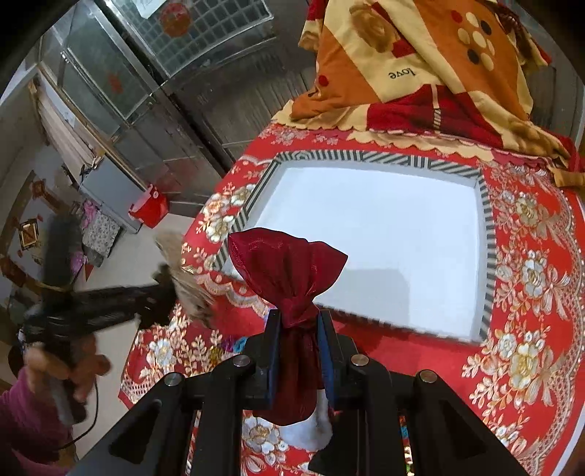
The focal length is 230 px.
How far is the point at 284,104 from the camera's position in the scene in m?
0.71

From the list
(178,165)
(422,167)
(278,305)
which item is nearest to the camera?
(278,305)

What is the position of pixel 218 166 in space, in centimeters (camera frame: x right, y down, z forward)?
(-46.0, -56.4, 122.4)

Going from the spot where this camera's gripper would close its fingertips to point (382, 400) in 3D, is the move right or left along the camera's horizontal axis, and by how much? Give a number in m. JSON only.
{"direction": "right", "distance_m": 0.026}

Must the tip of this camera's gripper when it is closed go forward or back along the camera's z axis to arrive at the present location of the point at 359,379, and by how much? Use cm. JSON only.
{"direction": "back", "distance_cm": 5.9}

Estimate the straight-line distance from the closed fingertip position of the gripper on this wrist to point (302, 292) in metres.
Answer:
0.02

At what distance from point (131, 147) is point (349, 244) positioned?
219.6 centimetres

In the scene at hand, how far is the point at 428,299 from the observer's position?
0.21 m

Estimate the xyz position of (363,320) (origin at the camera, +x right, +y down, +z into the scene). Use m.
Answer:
(0.065, 0.057, 0.202)

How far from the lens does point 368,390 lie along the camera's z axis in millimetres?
62

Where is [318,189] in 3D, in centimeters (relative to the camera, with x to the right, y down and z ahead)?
(3.6, -10.9, 33.5)

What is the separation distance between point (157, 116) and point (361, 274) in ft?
4.19

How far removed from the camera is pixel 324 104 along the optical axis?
0.42 metres

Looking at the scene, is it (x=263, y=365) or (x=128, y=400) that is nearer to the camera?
(x=263, y=365)

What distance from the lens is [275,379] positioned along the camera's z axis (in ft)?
0.27

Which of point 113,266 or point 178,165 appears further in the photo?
point 113,266

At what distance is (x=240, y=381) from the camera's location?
7.0 cm

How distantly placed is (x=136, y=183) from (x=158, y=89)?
189.2 cm

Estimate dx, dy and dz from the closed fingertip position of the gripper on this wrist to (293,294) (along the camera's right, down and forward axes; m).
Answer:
(-0.002, -0.018, -0.008)

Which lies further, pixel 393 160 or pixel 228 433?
pixel 393 160

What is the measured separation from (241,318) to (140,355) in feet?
0.78

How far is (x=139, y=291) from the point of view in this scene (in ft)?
0.57

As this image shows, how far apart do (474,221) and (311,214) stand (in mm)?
230

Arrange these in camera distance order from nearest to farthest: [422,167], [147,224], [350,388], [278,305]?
[350,388] < [278,305] < [422,167] < [147,224]

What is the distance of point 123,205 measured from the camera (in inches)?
82.47

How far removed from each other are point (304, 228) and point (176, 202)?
231.8 cm

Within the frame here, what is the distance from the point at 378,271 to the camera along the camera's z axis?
0.802 ft
